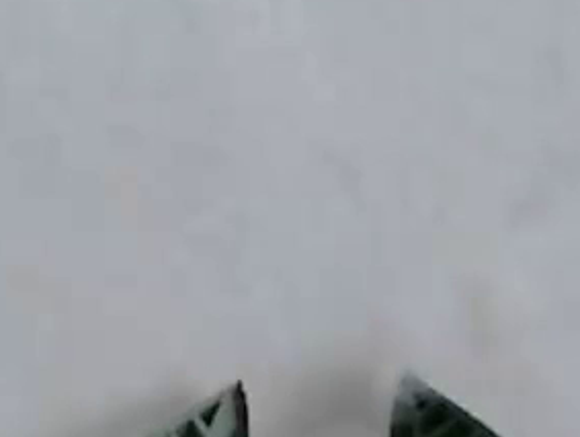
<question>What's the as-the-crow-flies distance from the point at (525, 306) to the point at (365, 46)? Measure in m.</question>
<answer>0.047</answer>
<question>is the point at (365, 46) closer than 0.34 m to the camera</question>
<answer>Yep.</answer>
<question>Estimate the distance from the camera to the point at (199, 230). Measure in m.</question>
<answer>0.142</answer>
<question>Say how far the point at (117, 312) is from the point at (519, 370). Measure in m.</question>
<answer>0.063</answer>
